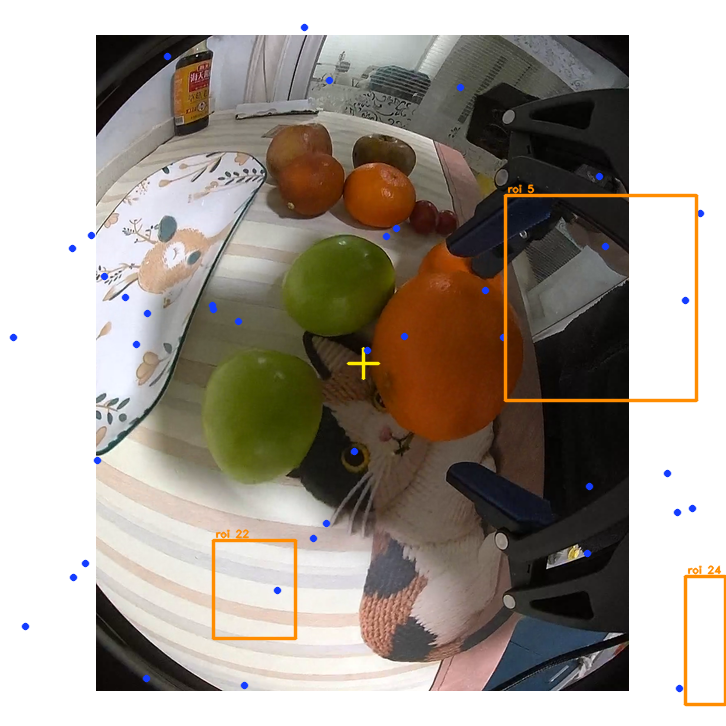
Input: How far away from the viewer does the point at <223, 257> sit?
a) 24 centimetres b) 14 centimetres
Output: b)
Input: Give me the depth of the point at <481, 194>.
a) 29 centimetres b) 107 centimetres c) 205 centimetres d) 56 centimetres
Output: a)
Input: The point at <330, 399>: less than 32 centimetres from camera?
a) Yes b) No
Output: a)
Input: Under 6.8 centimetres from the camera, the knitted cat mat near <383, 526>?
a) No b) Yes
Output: a)
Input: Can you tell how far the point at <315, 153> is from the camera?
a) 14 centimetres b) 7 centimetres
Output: a)
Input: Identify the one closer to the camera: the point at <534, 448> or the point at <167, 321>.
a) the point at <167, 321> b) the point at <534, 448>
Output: a)
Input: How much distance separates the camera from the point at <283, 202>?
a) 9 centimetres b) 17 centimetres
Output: b)
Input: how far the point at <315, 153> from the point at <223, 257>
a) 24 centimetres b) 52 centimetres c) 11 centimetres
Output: c)
